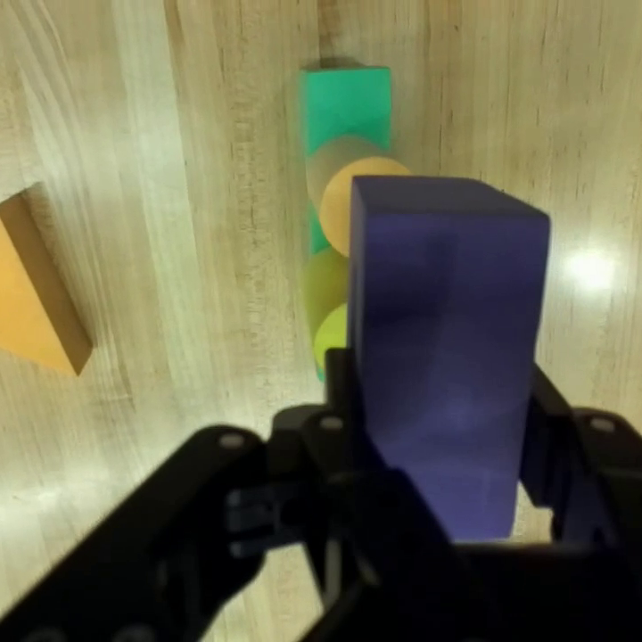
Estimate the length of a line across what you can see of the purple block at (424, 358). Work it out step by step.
Real size: about 3.9 cm
Endpoints: (355, 356), (533, 363)
Size in pixels = sqrt((533 - 355)^2 + (363 - 356)^2) = 178 px
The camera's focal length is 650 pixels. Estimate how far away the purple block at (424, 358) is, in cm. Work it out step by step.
Depth = focal length * real size / size in pixels = 650 * 3.9 / 178 = 14.2 cm
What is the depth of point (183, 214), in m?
0.38
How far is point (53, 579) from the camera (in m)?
0.09
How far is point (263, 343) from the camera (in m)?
0.42
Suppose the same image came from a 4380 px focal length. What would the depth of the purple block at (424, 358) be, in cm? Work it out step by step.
Depth = focal length * real size / size in pixels = 4380 * 3.9 / 178 = 96.0 cm
